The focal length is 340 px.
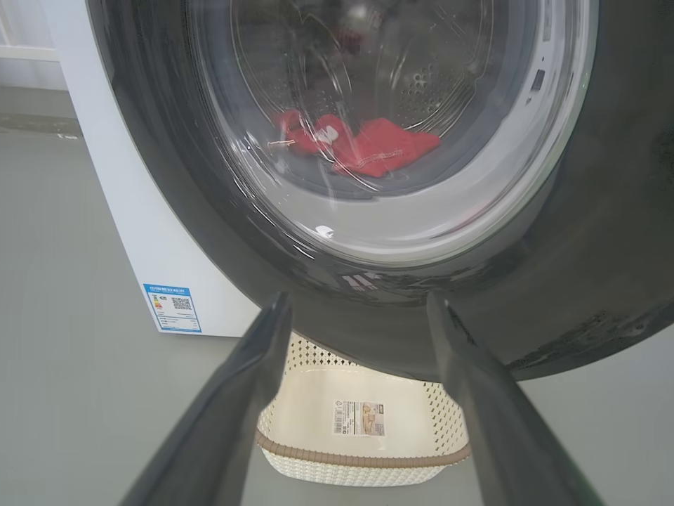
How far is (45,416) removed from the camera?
17.51 inches

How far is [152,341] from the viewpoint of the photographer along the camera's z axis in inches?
21.98

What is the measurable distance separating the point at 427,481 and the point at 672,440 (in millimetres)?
514

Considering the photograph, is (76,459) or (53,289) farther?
(53,289)

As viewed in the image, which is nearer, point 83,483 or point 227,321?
point 83,483

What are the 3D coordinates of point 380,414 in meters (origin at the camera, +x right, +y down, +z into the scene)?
(0.069, 0.255, 0.528)

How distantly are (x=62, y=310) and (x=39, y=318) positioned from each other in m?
0.031

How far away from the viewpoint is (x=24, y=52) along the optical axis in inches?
35.31

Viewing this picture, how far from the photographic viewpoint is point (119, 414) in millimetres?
464

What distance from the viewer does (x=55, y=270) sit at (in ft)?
2.059

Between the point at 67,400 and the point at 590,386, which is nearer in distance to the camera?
the point at 67,400

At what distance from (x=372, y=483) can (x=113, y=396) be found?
37.2cm

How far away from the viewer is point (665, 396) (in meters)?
0.643

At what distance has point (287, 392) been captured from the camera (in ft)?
1.736

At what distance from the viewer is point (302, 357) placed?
57.5cm

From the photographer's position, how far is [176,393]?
19.69 inches

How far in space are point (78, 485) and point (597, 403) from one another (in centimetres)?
83.6

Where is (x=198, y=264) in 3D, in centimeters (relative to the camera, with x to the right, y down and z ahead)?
(-18.8, 1.6, 48.2)

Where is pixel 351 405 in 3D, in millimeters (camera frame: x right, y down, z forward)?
(23, 241, 531)

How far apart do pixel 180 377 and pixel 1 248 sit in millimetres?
444

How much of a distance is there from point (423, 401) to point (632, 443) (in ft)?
1.309
